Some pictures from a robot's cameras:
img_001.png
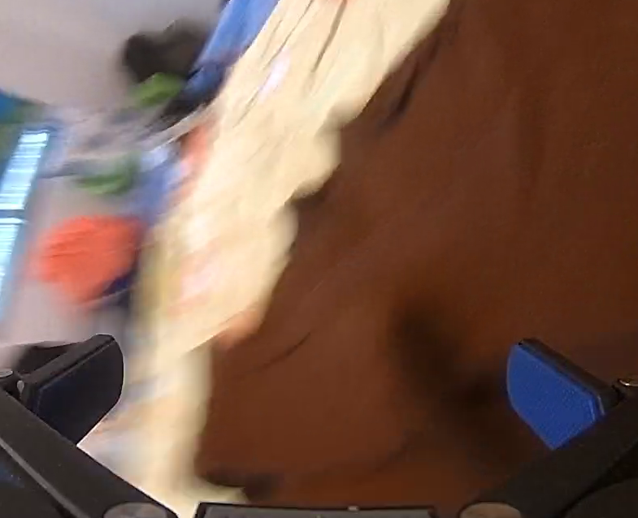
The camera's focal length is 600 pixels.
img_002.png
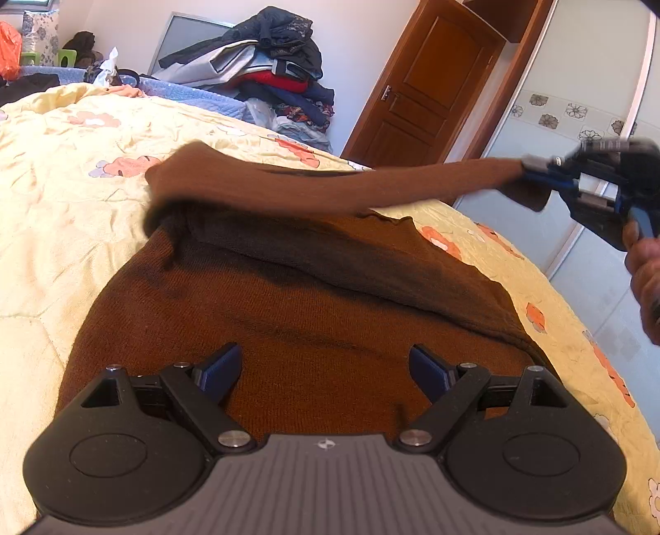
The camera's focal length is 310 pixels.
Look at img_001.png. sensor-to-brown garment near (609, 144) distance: 187 mm.
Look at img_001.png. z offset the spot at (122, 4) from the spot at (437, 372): 2467 mm.
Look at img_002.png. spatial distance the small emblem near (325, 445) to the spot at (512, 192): 266 mm.
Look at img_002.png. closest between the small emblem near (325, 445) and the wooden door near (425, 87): The small emblem.
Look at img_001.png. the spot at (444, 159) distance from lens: 281 mm.
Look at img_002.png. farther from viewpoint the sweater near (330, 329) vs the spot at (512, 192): The spot at (512, 192).
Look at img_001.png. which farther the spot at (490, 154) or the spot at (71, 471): The spot at (490, 154).
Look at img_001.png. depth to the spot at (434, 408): 237 mm.
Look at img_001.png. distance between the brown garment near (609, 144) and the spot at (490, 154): 67 mm.
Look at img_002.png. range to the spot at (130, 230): 190 mm.
